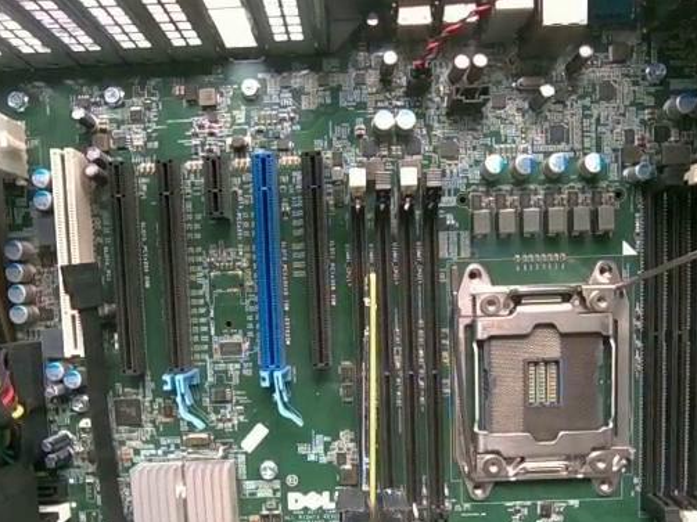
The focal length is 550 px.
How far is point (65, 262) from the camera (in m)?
0.222
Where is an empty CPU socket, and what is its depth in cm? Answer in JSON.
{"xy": [541, 377], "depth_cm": 23.5}
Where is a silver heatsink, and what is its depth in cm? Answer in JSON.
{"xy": [186, 508], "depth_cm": 23.8}
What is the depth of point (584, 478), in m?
0.240
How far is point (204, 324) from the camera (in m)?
0.238
